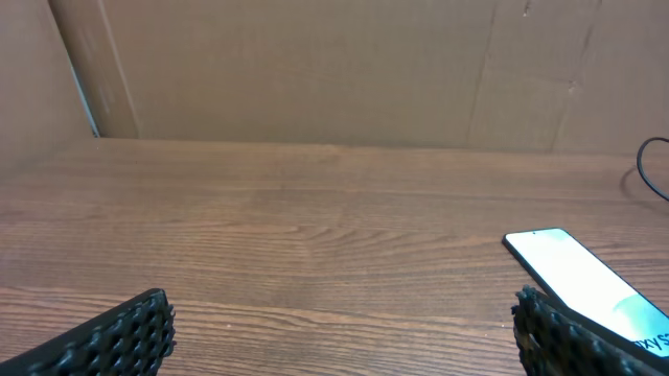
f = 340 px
Please report the distance between the fingertips and the phone. Roughly is fine. Answer in a sentence. The fingertips are 33 centimeters from the phone.
